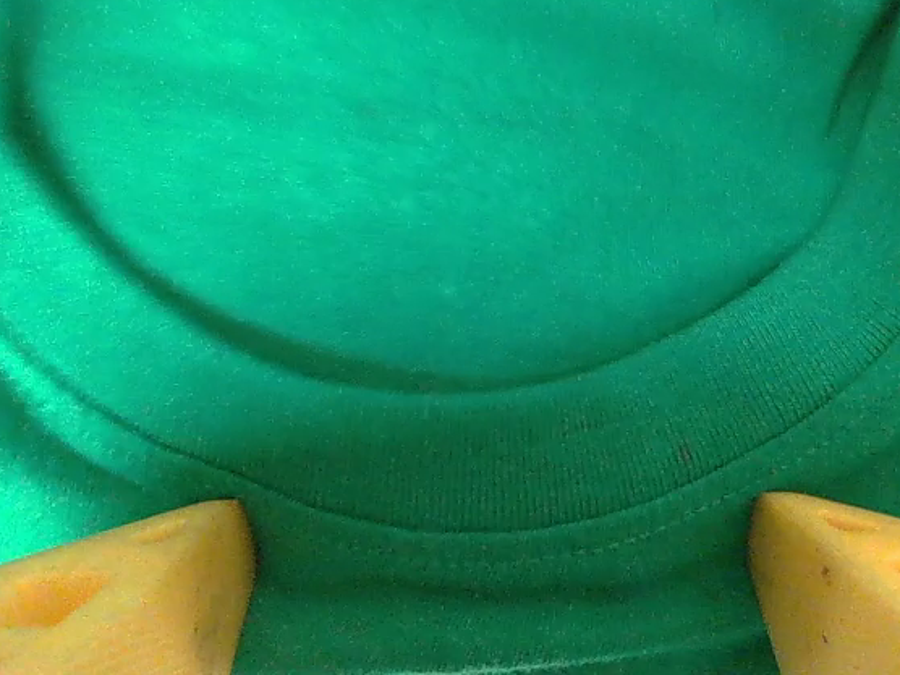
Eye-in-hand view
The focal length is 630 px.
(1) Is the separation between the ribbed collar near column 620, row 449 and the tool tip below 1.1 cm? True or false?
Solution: false
